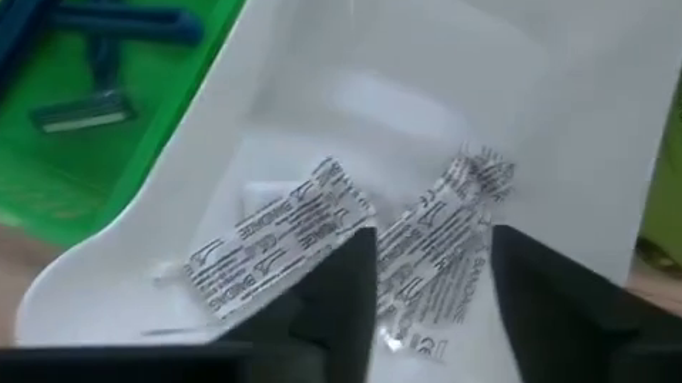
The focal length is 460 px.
fingertips → the white basket seen at x=434, y=33: 130 millimetres.
distance, fingertips to the green basket seen at x=54, y=182: 150 millimetres.
